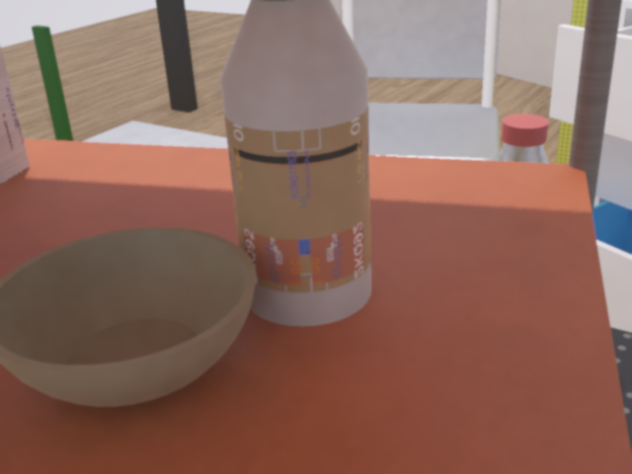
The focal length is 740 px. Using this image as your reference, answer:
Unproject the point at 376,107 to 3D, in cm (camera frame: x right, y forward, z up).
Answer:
(17.0, 206.0, 36.4)

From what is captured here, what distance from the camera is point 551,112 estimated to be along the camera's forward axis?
4.056 feet

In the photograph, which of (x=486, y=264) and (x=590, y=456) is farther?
(x=486, y=264)

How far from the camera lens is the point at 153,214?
378mm

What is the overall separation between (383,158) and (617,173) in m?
0.991

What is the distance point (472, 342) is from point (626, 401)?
0.954ft

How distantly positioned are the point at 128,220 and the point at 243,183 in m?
0.130

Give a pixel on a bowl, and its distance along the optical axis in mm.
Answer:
(123,313), 284 mm

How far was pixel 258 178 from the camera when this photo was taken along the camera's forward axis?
25.8 centimetres

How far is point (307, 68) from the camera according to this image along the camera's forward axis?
0.240 meters

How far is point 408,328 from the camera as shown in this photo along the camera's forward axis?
0.908 ft

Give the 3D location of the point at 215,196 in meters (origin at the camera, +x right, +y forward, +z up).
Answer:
(-0.054, 0.396, 0.022)

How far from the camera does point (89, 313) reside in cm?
28.0

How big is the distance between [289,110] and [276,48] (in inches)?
0.80

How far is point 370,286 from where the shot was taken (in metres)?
0.299

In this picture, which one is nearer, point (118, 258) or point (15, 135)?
point (118, 258)

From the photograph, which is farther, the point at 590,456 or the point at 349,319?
the point at 349,319

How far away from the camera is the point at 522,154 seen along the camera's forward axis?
19.43 inches
